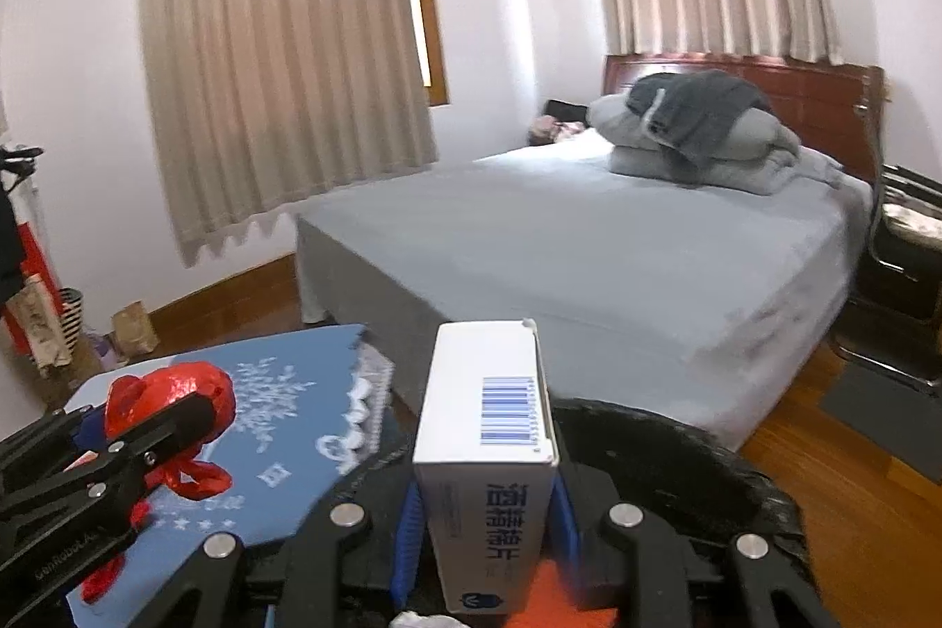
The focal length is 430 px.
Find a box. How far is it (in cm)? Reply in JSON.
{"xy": [486, 452], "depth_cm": 9.5}
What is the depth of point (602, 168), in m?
1.652
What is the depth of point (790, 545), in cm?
18.5
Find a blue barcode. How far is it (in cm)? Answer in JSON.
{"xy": [510, 421], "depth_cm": 10.2}
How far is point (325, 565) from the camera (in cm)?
6.6
